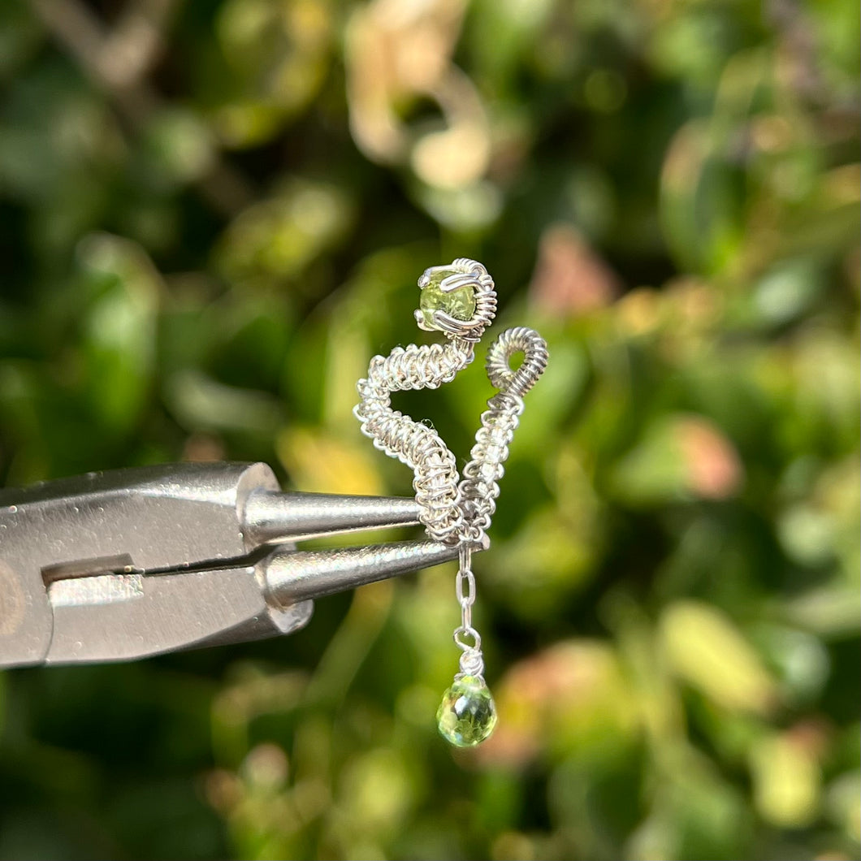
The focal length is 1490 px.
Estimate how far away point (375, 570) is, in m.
0.133
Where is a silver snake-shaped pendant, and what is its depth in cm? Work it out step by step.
Location: (433, 457)
Edge pixels: (454, 261), (464, 743)
Size in pixels = √((464 − 454)² + (743 − 261)²) = 482 px
True size ≈ 4.4 cm
Depth = focal length × true size ÷ size in pixels = 1490 × 4.4 ÷ 482 = 13.6 cm
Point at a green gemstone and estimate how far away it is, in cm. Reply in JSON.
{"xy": [467, 712], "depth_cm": 13.5}
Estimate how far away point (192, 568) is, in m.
0.140
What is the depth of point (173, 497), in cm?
13.6
